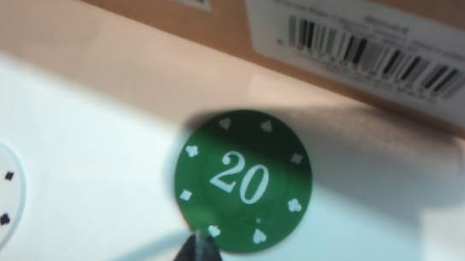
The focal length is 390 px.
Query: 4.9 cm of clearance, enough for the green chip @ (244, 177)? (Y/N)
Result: Y
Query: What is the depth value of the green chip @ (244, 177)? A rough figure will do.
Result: 11 cm.
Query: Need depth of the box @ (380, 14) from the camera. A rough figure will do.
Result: It's roughly 7 cm from the lens.
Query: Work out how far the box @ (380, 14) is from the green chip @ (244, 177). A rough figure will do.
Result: Approximately 6 cm.
